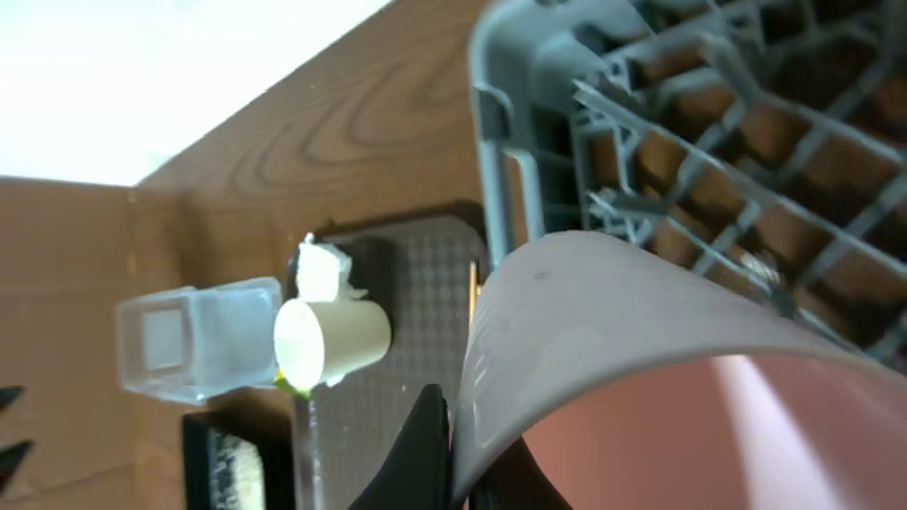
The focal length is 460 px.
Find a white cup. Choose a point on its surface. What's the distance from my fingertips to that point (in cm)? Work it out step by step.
Where the fingertips would meet: pixel (448, 421), depth: about 9.5 cm
White cup: pixel (332, 335), depth: about 37.4 cm
Forward = object depth - fingertip depth = 37.4 - 9.5 = 27.9 cm
Right of the fingertips: about -9.5 cm
Down from the fingertips: about 3.2 cm
Total distance = sqrt(forward^2 + right^2 + down^2) = sqrt(27.9^2 + (-9.5)^2 + 3.2^2) = 29.6 cm
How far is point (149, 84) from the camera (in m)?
0.57
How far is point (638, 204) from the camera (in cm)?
25.6
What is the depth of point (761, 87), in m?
0.23
